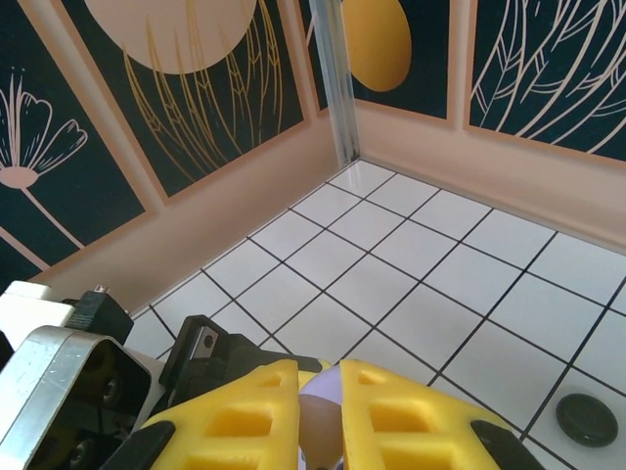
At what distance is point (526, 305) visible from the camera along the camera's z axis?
49.1 centimetres

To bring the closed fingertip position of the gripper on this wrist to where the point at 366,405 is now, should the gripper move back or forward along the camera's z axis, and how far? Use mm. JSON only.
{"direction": "back", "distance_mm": 25}

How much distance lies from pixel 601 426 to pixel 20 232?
0.72 m

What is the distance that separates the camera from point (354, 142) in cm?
85.8

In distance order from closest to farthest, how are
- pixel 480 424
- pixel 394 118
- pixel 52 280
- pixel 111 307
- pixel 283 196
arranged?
pixel 480 424 → pixel 111 307 → pixel 52 280 → pixel 394 118 → pixel 283 196

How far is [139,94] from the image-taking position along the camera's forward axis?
56.1 centimetres

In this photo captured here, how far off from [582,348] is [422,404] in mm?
475

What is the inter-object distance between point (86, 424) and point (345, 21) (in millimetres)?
748

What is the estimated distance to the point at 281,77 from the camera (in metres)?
0.70

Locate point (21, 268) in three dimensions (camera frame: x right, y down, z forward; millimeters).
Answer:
(-414, 42, 543)

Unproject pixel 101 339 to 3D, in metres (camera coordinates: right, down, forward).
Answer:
(-0.061, 0.029, 0.110)

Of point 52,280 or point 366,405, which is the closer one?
point 366,405

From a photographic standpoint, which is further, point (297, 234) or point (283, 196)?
point (283, 196)

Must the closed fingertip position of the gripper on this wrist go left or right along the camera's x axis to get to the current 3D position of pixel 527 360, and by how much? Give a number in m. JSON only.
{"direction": "right", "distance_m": 0.244}

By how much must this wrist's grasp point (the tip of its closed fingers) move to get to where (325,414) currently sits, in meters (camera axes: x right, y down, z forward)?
(0.001, 0.009, 0.002)

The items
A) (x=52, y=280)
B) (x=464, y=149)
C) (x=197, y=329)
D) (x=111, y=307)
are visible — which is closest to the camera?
(x=111, y=307)

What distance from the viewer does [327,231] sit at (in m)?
0.68

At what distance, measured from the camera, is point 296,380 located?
0.08 metres

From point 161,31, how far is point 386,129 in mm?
436

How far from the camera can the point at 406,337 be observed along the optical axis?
0.49 m

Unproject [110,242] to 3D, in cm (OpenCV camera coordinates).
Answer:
(-32.3, 0.5, 61.3)

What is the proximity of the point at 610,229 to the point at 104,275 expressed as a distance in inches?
30.36

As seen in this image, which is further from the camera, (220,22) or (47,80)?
(220,22)

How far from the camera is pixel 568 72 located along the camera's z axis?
477mm

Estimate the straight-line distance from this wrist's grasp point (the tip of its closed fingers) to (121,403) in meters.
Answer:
0.07

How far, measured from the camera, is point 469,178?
0.68 meters
